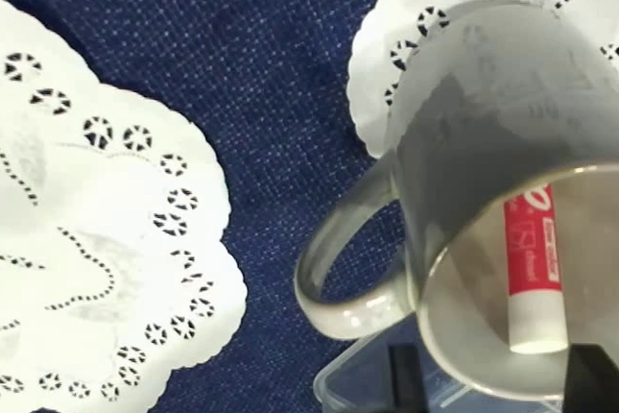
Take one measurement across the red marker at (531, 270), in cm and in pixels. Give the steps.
True size ~ 1.5 cm
Edge pixels: (508, 272), (558, 268)
Size in pixels = sqrt((558 - 508)**2 + (272 - 268)**2) = 50 px
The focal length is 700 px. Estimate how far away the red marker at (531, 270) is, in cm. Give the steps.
Distance = focal length * true size / size in pixels = 700 * 1.5 / 50 = 21.0 cm
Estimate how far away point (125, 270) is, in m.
0.33
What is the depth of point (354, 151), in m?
0.29
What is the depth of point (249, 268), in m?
0.33
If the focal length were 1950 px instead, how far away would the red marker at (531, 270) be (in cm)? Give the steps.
Distance = focal length * true size / size in pixels = 1950 * 1.5 / 50 = 58.5 cm
